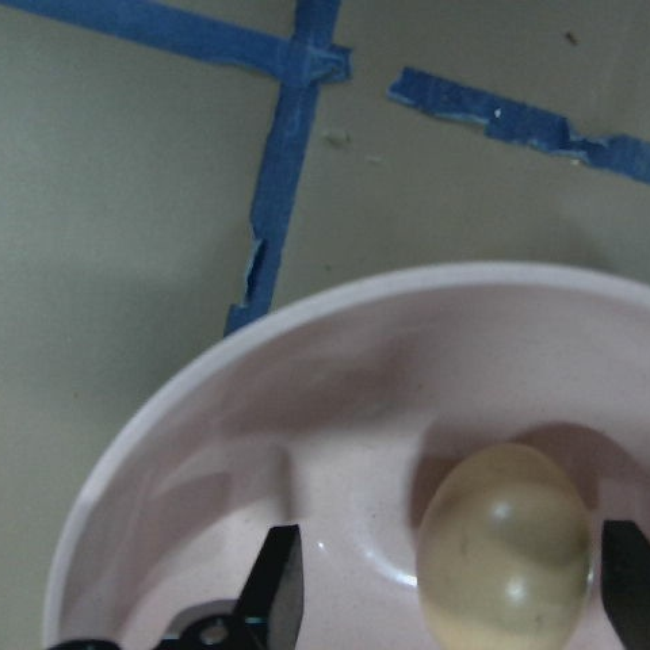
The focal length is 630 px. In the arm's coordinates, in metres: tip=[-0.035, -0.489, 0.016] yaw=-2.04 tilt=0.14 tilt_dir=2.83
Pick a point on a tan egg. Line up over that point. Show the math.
Tan egg: pixel (505, 543)
Going straight down, the gripper lands at: (448, 551)
Error right in the picture: about 0.010 m
Error up in the picture: about 0.014 m
Picture right, in the arm's axes = (cos(yaw), sin(yaw)) = (cos(-2.04), sin(-2.04)) = (-0.452, -0.892)
Picture up, in the arm's axes = (-sin(yaw), cos(yaw)) = (0.892, -0.452)
Move = error right * picture right + error up * picture up = 0.010 * (-0.452, -0.892) + 0.014 * (0.892, -0.452) = (0.008, -0.015) m
New position = tip + move = (-0.035, -0.489) + (0.008, -0.015) = (-0.027, -0.504) m
Length of the move = sqrt(0.008^2 + (-0.015)^2) = 0.017 m
Lined up to begin with (within 0.02 m)? 0.017 < 0.02, so yes
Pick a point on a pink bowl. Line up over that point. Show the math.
Pink bowl: pixel (236, 408)
Going straight down, the gripper lands at: (448, 551)
Error right in the picture: about -0.053 m
Error up in the picture: about 0.039 m
Picture right, in the arm's axes = (cos(yaw), sin(yaw)) = (cos(-2.04), sin(-2.04)) = (-0.452, -0.892)
Picture up, in the arm's axes = (-sin(yaw), cos(yaw)) = (0.892, -0.452)
Move = error right * picture right + error up * picture up = -0.053 * (-0.452, -0.892) + 0.039 * (0.892, -0.452) = (0.059, 0.030) m
New position = tip + move = (-0.035, -0.489) + (0.059, 0.030) = (0.024, -0.459) m
Length of the move = sqrt(0.059^2 + 0.030^2) = 0.066 m
Lined up to begin with (within 0.02 m)? 0.066 >= 0.02, so no
